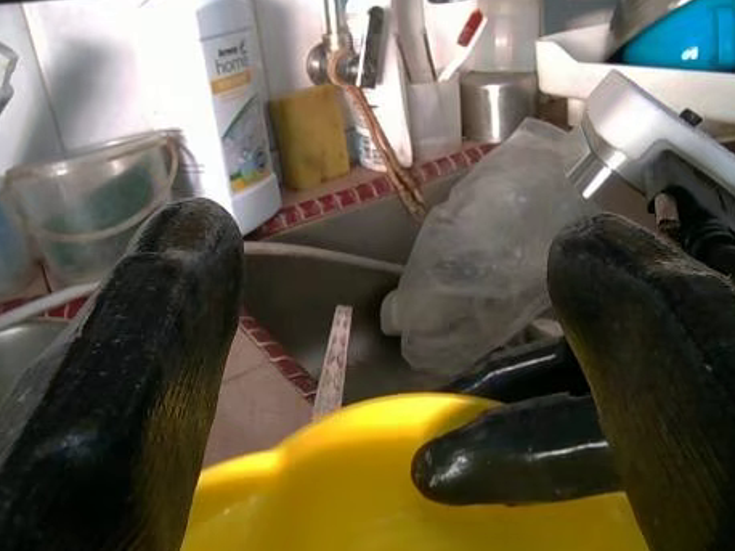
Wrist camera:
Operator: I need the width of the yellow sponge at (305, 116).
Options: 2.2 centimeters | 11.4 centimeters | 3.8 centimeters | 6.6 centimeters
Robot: 6.6 centimeters
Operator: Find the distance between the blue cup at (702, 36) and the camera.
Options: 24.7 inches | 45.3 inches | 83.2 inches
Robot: 24.7 inches
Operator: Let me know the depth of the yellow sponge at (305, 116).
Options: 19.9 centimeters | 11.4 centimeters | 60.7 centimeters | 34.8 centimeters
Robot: 60.7 centimeters
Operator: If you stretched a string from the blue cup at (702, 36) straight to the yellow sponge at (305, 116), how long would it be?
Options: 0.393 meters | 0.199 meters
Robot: 0.393 meters
